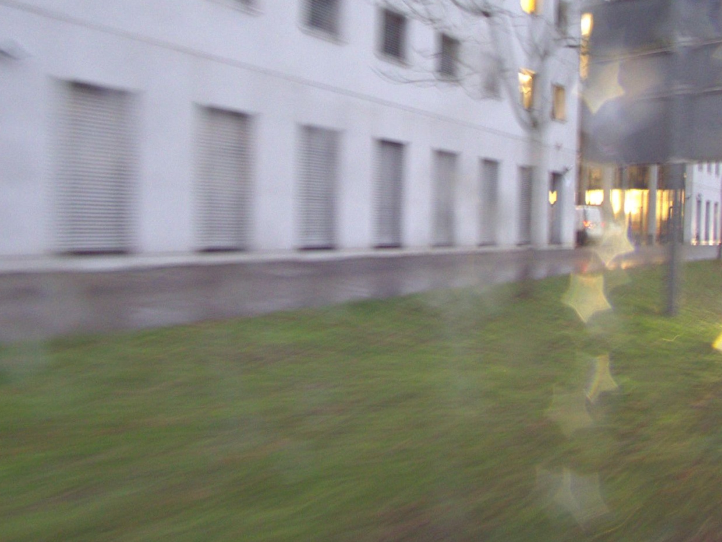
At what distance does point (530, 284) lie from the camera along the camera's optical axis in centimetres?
973

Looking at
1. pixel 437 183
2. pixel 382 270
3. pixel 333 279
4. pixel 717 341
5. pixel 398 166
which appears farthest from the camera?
pixel 437 183

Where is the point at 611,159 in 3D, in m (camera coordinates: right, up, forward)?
(3.92, 1.67, 9.01)

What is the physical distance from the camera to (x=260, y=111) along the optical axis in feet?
41.2

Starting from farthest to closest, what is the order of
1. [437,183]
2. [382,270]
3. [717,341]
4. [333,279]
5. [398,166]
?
1. [437,183]
2. [398,166]
3. [382,270]
4. [333,279]
5. [717,341]

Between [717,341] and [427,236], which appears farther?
[427,236]

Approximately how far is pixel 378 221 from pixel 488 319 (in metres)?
9.39

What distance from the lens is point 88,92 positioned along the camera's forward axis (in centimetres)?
1006

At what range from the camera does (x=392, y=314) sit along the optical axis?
6.80 metres

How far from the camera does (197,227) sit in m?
11.6

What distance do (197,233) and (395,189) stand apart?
660cm

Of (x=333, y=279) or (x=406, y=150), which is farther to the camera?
(x=406, y=150)

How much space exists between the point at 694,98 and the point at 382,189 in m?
8.91

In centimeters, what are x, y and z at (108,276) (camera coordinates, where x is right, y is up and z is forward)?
(-401, -8, 915)

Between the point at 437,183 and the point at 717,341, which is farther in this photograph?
the point at 437,183

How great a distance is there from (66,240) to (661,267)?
13559 millimetres

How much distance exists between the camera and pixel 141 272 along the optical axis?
9781 mm

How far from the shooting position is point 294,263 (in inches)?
499

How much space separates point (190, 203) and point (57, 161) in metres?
2.51

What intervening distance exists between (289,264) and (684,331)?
7578mm

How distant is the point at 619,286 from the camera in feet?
34.5

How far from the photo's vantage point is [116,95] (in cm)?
1042

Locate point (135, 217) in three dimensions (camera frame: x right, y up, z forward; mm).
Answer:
(-4191, 952, 10669)
